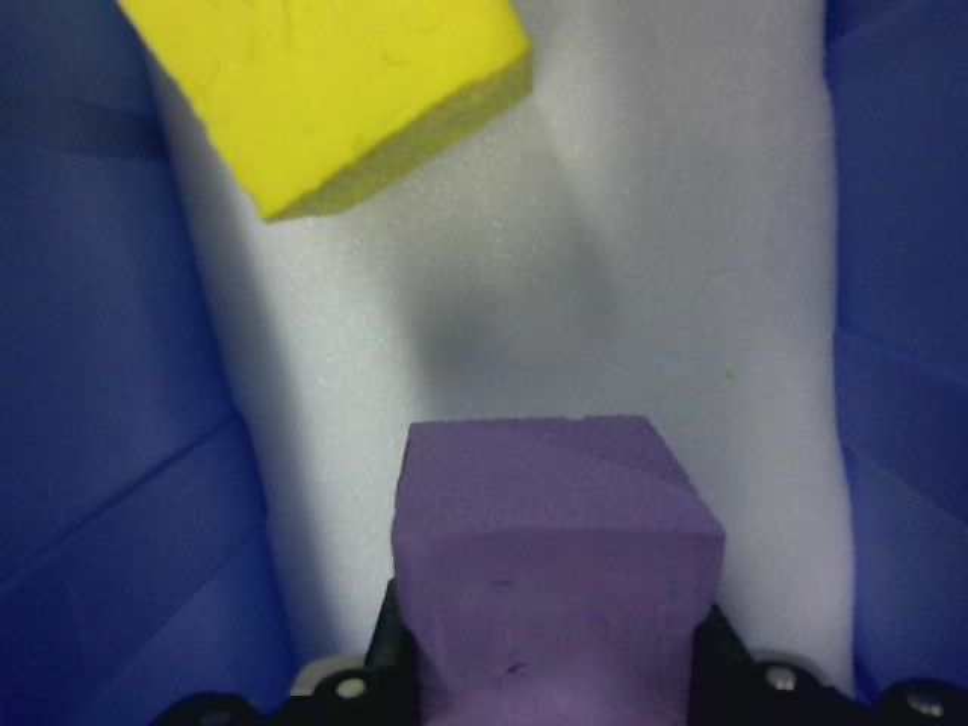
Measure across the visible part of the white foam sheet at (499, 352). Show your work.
True size ≈ 16.7 cm
Endpoints: (229, 366), (830, 336)
Size in the image = √((830 - 229)² + (366 - 336)²) = 602 px
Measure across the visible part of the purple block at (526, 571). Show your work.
True size ≈ 5.5 cm
Endpoints: (397, 571), (719, 571)
Size in the image = 719 - 397 = 322 px
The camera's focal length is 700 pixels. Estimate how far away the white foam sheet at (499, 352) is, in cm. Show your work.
Distance = focal length · true size / size in the image = 700 · 16.7 / 602 = 19.4 cm
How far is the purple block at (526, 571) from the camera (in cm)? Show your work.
Distance = focal length · true size / size in the image = 700 · 5.5 / 322 = 12.0 cm
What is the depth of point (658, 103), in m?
0.177
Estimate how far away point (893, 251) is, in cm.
15.7
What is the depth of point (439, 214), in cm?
18.8
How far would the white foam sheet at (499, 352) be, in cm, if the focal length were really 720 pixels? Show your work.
Distance = focal length · true size / size in the image = 720 · 16.7 / 602 = 20.0 cm
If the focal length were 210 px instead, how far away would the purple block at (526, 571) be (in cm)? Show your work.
Distance = focal length · true size / size in the image = 210 · 5.5 / 322 = 3.6 cm
